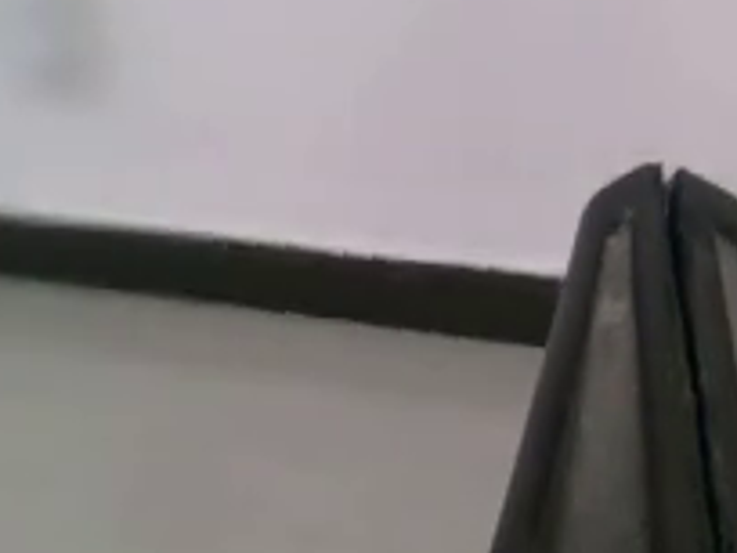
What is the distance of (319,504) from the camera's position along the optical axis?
2.387 ft

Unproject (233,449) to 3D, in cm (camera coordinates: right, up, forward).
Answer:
(-8.3, -10.8, 76.6)

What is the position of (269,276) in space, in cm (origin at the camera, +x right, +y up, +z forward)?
(-6.5, 0.1, 82.2)

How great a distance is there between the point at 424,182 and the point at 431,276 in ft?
0.218

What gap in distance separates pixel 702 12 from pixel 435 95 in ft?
0.563

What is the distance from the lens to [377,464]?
0.742 metres

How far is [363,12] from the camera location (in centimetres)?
70.7

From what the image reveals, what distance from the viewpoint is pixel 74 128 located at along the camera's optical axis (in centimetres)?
81.6

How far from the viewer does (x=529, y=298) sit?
2.525 ft

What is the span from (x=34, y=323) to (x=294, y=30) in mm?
294

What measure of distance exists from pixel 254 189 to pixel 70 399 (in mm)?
183

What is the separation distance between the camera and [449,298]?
786 millimetres

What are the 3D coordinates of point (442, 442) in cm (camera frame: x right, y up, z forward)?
(4.8, -10.4, 74.6)

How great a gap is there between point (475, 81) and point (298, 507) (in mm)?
279

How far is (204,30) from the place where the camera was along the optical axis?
2.450 feet

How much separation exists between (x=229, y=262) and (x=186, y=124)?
3.91 inches

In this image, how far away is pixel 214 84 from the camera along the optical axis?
2.511 ft

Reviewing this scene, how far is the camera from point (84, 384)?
82.3 cm
